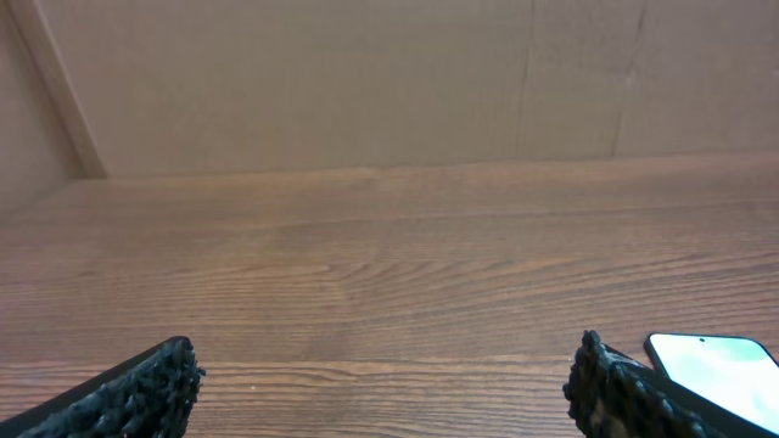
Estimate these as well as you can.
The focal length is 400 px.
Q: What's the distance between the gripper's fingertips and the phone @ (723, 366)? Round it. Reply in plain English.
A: The straight-line distance between the gripper tips and the phone @ (723, 366) is 11 inches.
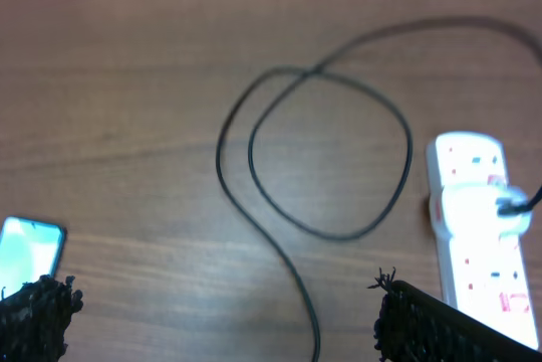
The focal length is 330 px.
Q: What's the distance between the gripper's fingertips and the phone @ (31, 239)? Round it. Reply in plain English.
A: The straight-line distance between the gripper tips and the phone @ (31, 239) is 14 inches.
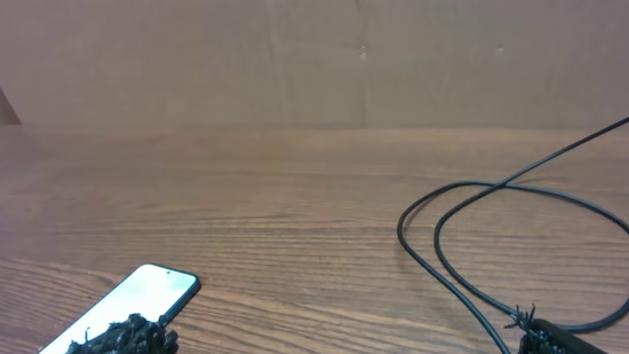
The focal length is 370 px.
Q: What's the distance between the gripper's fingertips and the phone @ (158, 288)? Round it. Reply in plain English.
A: The straight-line distance between the gripper tips and the phone @ (158, 288) is 11 inches.
